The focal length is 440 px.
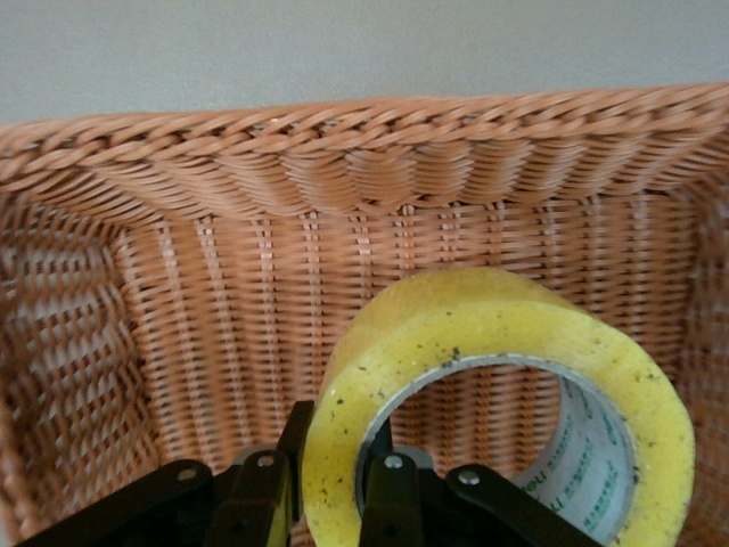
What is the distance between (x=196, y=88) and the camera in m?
0.197

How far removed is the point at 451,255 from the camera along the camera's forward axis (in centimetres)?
20.8

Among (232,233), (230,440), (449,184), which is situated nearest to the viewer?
(449,184)

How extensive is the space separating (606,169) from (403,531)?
0.513 feet

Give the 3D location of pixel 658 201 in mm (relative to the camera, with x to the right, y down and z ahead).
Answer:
(135, -36, 204)

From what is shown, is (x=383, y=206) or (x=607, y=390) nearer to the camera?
(x=607, y=390)

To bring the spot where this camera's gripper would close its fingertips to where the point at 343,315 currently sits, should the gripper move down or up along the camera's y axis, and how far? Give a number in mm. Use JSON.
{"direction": "up", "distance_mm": 44}

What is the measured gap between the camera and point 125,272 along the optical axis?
0.690 ft

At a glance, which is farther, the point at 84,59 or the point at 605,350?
the point at 84,59

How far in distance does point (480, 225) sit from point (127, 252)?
167 mm

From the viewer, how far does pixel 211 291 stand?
0.698 ft

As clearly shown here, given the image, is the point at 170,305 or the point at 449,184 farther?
the point at 170,305

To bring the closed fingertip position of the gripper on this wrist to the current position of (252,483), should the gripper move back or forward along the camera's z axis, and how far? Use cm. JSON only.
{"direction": "back", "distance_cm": 5.4}

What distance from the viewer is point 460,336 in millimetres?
115

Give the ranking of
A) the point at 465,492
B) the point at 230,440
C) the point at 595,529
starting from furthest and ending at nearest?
1. the point at 230,440
2. the point at 595,529
3. the point at 465,492

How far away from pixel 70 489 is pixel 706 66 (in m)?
0.339

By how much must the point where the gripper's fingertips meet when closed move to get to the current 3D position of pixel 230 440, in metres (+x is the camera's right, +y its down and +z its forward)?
(-0.062, 0.023, 0.067)

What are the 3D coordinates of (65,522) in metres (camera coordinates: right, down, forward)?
(-0.066, 0.053, 0.095)

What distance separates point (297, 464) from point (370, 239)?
4.30 inches

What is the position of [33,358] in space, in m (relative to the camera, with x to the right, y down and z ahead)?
(-0.136, 0.033, 0.178)

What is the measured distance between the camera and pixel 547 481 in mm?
164

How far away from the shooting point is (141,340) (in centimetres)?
21.9

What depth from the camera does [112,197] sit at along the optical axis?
17.8 cm

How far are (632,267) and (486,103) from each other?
4.87 inches

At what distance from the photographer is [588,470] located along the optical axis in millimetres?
146

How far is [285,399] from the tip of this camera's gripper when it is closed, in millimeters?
69

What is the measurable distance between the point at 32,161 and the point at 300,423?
0.413 ft
